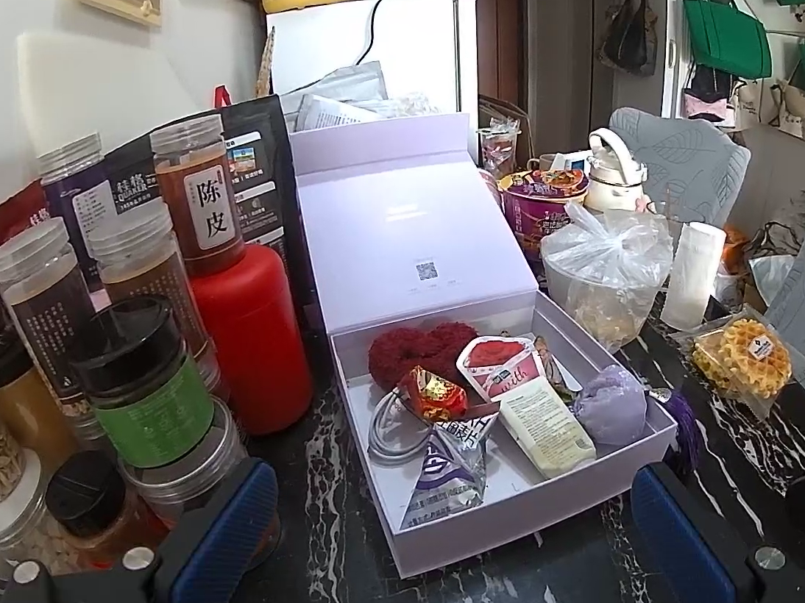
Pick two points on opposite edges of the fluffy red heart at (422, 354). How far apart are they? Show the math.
Physical size ≈ 8.0 cm
Opposite edges: (368, 357), (459, 353)
Size in the image = √((459 − 368)² + (357 − 353)²) = 91 px
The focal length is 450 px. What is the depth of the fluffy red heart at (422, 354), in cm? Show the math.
Depth = focal length × physical size ÷ size in the image = 450 × 8.0 ÷ 91 = 39.6 cm
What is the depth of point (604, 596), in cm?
25.5
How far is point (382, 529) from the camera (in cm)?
30.8
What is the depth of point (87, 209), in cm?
24.5
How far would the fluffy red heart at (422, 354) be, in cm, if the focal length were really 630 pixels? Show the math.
Depth = focal length × physical size ÷ size in the image = 630 × 8.0 ÷ 91 = 55.4 cm
